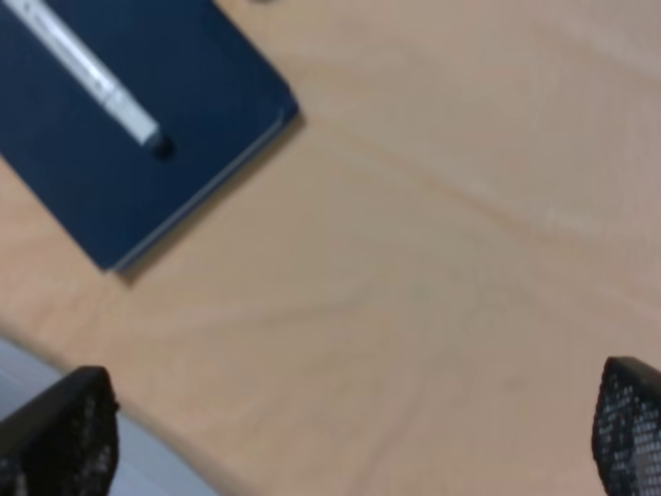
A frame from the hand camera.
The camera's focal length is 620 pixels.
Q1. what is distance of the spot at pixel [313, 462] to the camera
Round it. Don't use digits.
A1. Thirty-eight centimetres

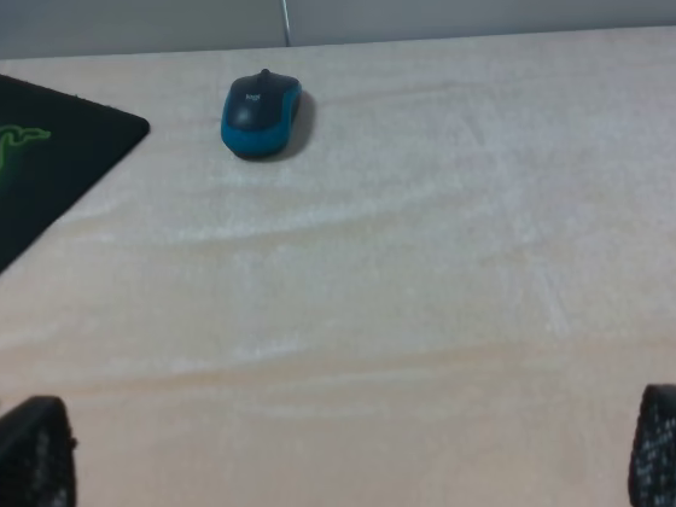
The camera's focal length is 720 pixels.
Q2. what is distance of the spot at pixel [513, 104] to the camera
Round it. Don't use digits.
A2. Fifty-nine centimetres

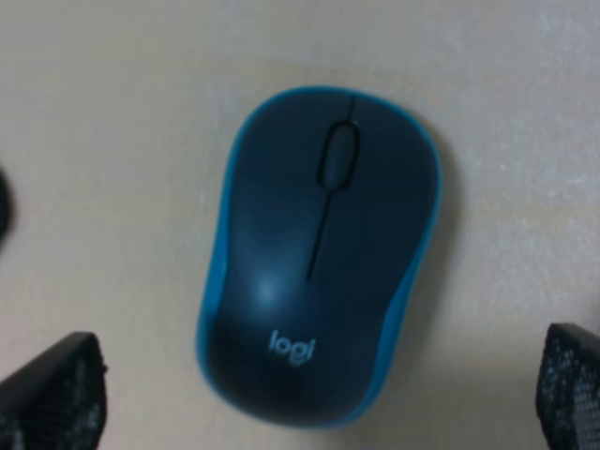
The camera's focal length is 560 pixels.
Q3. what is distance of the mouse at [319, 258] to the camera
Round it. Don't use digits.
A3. Fifteen centimetres

